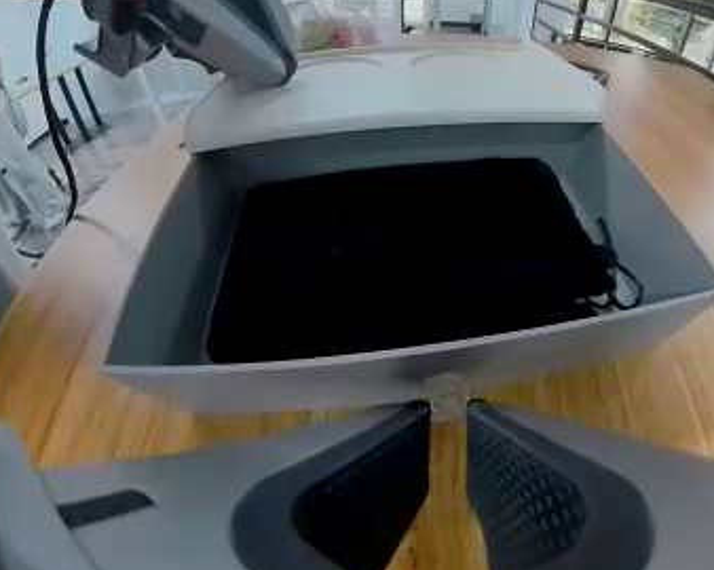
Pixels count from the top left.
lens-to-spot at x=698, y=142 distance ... 21cm
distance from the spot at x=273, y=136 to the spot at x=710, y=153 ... 43cm
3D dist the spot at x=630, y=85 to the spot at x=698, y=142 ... 18cm
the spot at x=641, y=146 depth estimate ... 21cm
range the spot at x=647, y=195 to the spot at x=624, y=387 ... 10cm
